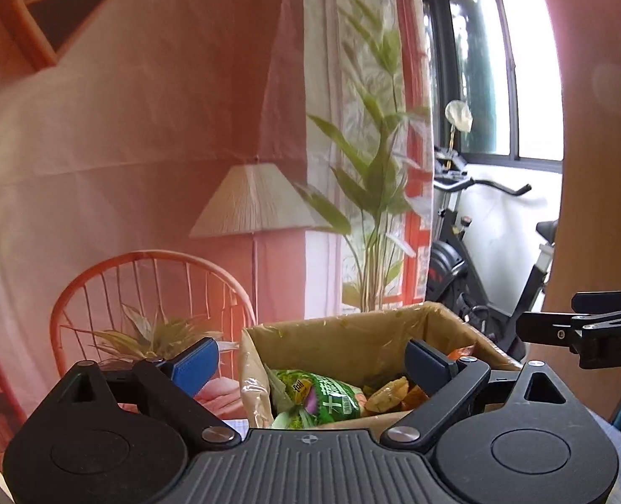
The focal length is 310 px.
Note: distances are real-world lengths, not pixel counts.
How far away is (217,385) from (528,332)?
571 mm

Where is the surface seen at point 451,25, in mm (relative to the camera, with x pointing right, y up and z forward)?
(957, 1571, 1583)

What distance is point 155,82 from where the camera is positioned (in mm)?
403

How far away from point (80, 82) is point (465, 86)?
2.053 metres

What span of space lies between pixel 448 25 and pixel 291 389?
7.694 ft

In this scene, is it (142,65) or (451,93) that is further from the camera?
(451,93)

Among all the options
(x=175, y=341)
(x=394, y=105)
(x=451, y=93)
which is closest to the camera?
(x=175, y=341)

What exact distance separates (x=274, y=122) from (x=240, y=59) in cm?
13.5

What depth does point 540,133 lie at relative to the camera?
1.192 m

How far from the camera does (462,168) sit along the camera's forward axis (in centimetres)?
135.9

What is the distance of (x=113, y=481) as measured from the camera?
38mm

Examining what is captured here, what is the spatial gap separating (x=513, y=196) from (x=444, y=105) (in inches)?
35.70

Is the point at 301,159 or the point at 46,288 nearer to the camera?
the point at 46,288

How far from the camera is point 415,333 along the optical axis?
17.63 inches

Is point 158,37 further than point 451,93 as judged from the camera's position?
No

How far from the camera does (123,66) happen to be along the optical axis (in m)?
0.366

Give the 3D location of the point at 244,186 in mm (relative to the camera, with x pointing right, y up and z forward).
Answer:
(-112, 112, 521)

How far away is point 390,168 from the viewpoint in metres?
0.676

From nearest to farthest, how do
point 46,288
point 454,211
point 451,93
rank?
point 46,288
point 454,211
point 451,93

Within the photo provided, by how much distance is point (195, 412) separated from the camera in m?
0.066

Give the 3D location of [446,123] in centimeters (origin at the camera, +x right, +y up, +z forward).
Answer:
(86.3, 83.1, 176.0)

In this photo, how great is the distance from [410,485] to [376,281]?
686 millimetres

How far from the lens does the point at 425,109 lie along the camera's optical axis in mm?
706
